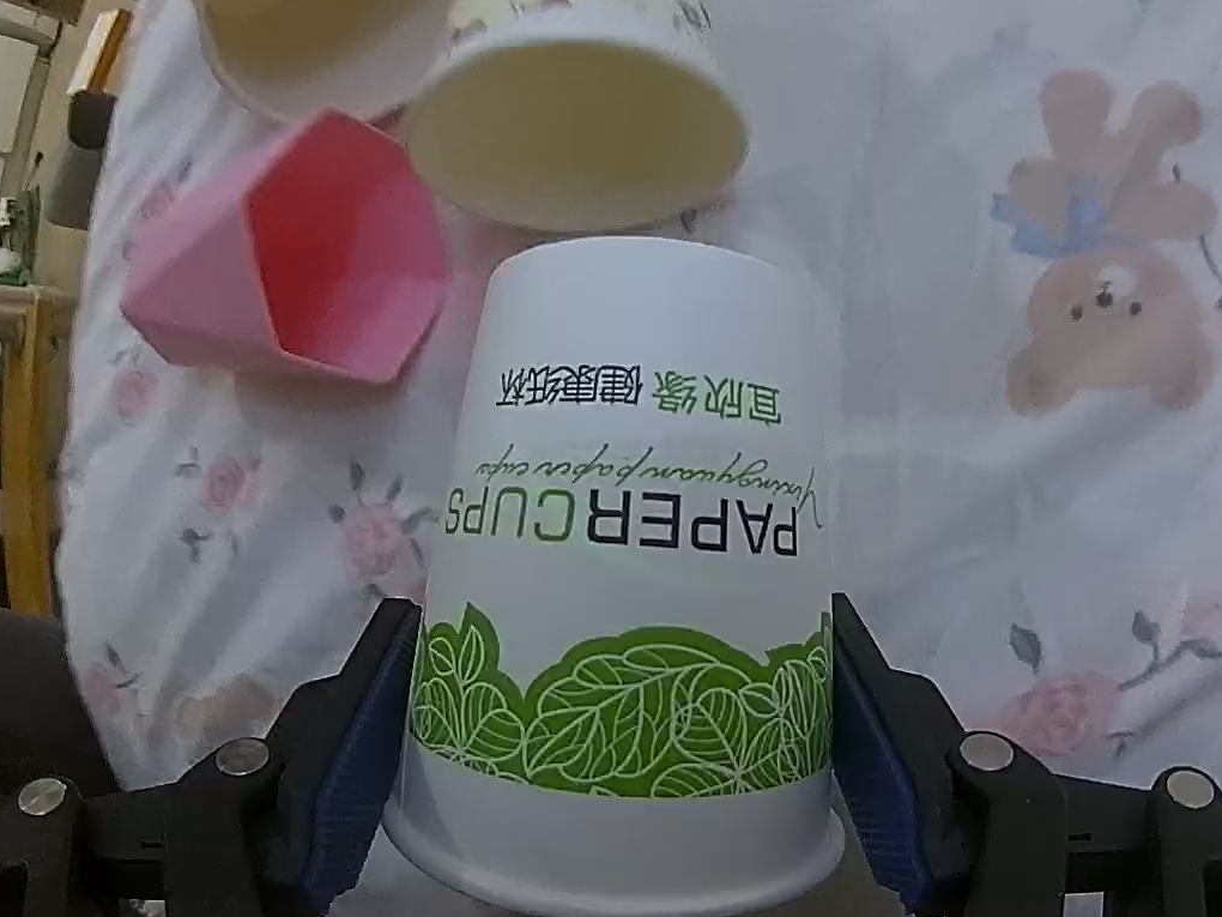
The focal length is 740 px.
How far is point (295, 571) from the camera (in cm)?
19.6
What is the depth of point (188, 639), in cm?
20.8
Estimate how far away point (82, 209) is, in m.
1.171
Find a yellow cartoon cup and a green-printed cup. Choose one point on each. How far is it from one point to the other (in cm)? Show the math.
Yellow cartoon cup: at (573, 103), depth ≈ 12.9 cm
Green-printed cup: at (619, 693), depth ≈ 7.5 cm
Gap in the image plane ≈ 8.9 cm
Depth gap = 12.9 - 7.5 = 5.4 cm
Total distance = sqrt(gap in the image plane^2 + depth gap^2) = sqrt(8.9^2 + 5.4^2) = 10.4 cm
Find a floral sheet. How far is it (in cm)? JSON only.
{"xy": [1153, 11], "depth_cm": 11.5}
